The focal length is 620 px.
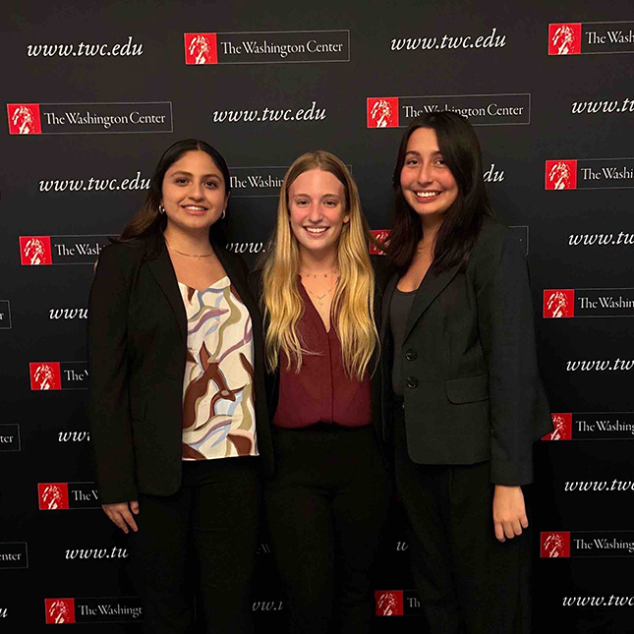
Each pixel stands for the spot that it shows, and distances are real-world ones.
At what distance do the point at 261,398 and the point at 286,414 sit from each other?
0.27 feet

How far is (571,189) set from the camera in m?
2.27

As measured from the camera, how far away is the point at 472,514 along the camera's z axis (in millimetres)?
1639

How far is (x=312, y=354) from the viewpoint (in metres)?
1.75

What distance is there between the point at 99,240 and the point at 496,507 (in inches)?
64.7

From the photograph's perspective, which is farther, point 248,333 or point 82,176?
point 82,176

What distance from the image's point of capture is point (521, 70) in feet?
7.30

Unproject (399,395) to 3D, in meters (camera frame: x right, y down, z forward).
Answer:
(0.23, 0.22, 1.73)

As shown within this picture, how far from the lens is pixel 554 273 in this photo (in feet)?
7.62

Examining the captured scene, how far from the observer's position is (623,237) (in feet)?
7.52

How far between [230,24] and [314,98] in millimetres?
389

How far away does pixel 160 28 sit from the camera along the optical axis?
221 cm

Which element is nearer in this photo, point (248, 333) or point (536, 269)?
point (248, 333)

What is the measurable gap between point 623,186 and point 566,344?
0.61 m

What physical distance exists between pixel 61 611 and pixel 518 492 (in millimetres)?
1889

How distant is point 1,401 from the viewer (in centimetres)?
235

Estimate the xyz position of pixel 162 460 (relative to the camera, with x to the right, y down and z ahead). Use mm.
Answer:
(-427, 397, 1721)

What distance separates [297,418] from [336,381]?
5.9 inches

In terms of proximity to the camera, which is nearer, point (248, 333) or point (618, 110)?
point (248, 333)

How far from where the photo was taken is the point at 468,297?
161cm

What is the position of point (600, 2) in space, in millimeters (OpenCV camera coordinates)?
(1000, -1111, 2197)
